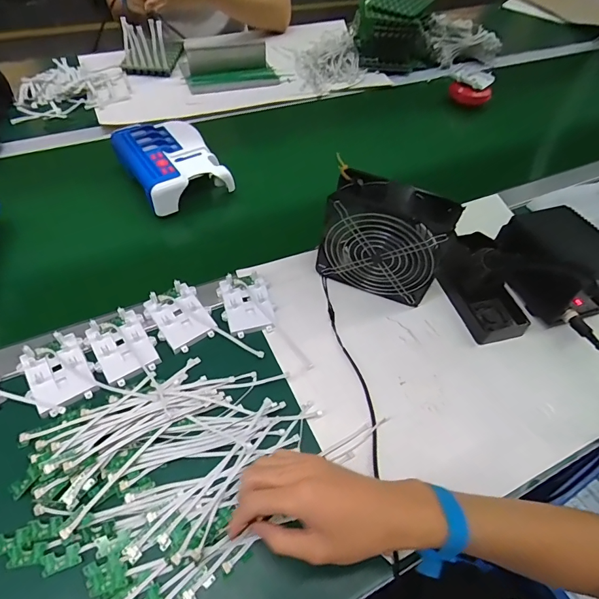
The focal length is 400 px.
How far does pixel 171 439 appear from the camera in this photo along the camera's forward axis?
42.0cm

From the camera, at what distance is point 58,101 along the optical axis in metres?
0.782

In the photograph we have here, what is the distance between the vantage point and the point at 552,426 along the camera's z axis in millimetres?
464

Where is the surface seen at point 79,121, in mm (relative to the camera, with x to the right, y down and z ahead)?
(-408, -329, 747)

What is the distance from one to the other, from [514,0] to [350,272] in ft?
4.621

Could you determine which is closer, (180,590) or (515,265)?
(180,590)

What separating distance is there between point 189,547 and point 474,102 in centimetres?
96.8

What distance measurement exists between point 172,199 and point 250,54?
19.43 inches

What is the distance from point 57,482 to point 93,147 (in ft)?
1.916

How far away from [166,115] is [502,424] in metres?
0.786

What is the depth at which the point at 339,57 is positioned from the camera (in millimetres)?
918

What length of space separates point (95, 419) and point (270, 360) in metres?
0.196

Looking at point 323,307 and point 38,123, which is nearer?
point 323,307

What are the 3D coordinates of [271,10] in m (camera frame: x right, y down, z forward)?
(-0.069, -0.696, 0.971)

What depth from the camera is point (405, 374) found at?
1.604 feet

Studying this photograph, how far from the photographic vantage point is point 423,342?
521 mm

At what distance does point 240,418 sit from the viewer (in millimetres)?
435

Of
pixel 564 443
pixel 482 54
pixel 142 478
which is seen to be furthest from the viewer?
pixel 482 54

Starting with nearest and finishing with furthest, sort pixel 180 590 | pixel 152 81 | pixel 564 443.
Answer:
1. pixel 180 590
2. pixel 564 443
3. pixel 152 81

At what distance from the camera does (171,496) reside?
392 millimetres

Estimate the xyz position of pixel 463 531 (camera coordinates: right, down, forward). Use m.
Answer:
(0.133, 0.187, 0.325)

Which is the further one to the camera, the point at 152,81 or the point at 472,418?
the point at 152,81

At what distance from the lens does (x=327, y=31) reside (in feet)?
3.467
